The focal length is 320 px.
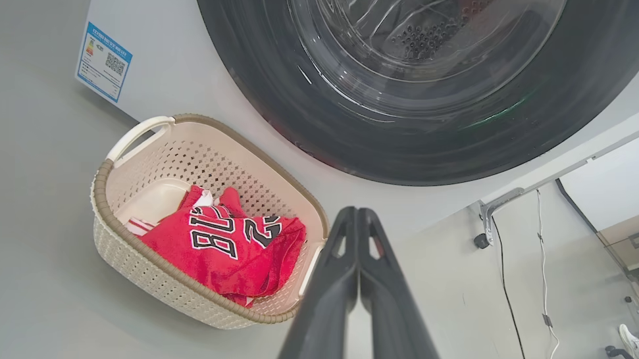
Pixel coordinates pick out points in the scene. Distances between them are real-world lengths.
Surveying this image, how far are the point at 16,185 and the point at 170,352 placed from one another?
0.27 meters

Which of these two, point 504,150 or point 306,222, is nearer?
point 504,150

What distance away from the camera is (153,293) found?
0.41 m

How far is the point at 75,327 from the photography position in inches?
14.80

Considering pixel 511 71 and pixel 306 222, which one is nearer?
pixel 511 71

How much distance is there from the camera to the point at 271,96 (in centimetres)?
42.9

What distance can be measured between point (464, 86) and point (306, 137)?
215 mm

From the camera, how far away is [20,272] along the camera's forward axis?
0.36m

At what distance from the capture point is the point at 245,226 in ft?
1.55

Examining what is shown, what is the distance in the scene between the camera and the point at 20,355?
0.33 metres

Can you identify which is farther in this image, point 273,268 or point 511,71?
point 273,268

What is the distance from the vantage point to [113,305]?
16.16 inches

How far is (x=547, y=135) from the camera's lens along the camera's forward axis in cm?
34.1

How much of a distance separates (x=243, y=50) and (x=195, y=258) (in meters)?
0.27

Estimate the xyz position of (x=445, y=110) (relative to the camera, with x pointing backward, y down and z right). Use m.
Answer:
(-0.392, -0.087, 0.159)

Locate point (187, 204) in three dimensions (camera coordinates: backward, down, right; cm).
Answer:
(-49.7, 3.7, -19.4)

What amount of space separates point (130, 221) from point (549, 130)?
21.16 inches

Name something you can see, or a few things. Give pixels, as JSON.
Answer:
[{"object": "basket", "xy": [127, 246]}]
